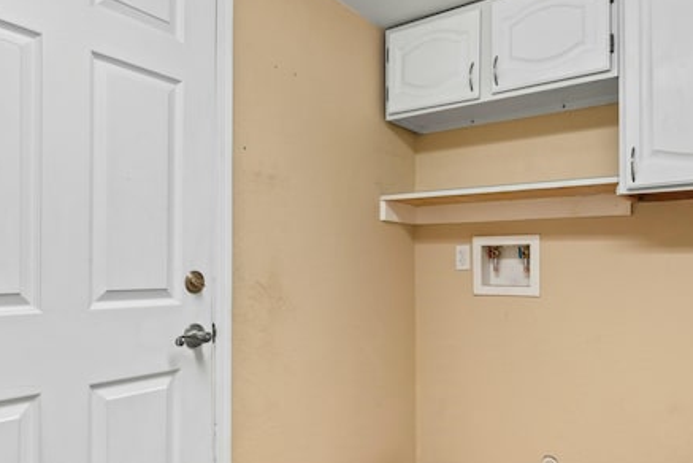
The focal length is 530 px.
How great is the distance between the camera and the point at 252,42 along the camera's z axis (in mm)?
1792

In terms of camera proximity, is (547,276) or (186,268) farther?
(547,276)

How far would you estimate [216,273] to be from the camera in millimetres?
1612

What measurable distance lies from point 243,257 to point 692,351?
5.35 feet

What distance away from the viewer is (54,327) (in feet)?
4.09

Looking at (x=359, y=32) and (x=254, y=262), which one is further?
(x=359, y=32)

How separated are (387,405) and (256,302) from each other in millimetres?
924

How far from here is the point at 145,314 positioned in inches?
55.9

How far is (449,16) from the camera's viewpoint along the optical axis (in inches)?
84.7

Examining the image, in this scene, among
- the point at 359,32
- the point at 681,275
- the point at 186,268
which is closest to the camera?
the point at 186,268

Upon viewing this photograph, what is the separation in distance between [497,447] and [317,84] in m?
1.71

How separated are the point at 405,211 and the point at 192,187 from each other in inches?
44.2

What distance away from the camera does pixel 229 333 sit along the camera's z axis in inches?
64.6

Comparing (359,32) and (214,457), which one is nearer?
(214,457)

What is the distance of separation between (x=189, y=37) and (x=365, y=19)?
939 millimetres

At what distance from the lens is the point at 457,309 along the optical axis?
240 cm

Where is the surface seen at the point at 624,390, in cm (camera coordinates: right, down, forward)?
(108, 62, 194)

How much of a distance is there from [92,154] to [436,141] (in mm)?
1608

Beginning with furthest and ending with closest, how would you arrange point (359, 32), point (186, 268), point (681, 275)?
point (359, 32)
point (681, 275)
point (186, 268)

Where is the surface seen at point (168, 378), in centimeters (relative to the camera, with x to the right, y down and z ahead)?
(-49, 41, 148)

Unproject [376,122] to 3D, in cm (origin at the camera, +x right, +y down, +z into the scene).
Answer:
(14, -47, 232)

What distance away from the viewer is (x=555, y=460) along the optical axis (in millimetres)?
2073

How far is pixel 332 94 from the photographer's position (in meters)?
2.09
